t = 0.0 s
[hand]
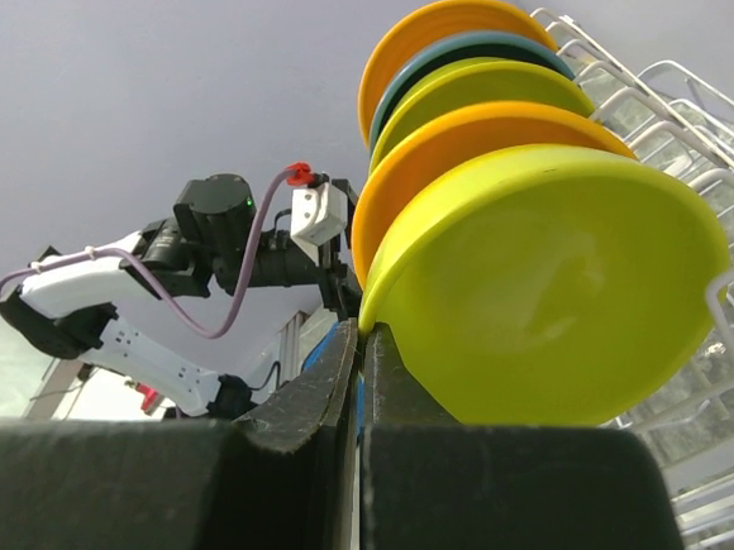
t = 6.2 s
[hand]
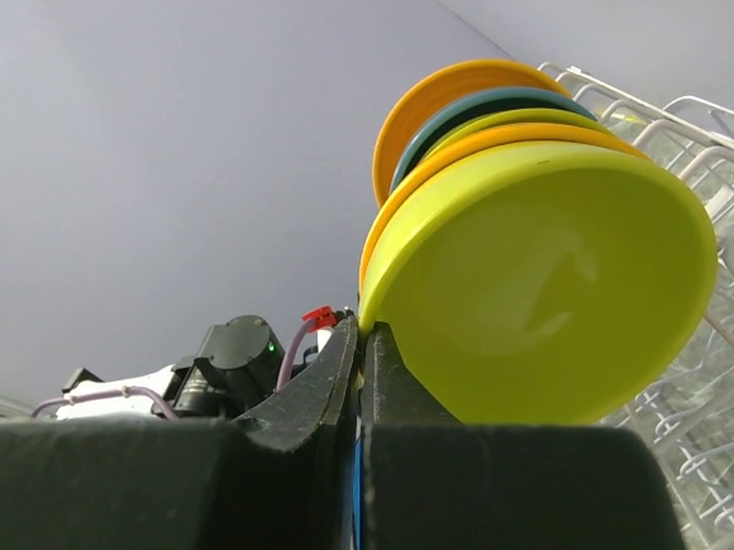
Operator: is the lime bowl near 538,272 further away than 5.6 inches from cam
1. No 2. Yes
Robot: 2. Yes
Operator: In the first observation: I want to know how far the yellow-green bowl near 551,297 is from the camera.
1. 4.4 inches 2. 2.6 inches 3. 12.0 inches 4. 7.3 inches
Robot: 4. 7.3 inches
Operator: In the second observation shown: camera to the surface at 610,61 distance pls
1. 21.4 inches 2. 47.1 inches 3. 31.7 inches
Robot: 1. 21.4 inches
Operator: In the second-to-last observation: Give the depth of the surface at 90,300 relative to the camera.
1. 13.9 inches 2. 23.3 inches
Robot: 2. 23.3 inches
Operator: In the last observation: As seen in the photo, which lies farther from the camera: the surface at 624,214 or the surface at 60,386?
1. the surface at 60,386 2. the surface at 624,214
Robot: 1. the surface at 60,386
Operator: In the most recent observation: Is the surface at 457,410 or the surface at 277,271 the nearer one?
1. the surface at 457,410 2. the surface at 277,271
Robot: 1. the surface at 457,410
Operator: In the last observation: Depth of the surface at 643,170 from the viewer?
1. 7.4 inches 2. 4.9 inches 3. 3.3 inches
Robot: 2. 4.9 inches
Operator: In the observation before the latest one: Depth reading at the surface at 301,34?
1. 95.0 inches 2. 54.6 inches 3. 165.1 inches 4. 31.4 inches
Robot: 4. 31.4 inches
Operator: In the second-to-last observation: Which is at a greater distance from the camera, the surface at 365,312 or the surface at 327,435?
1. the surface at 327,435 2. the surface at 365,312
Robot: 2. the surface at 365,312
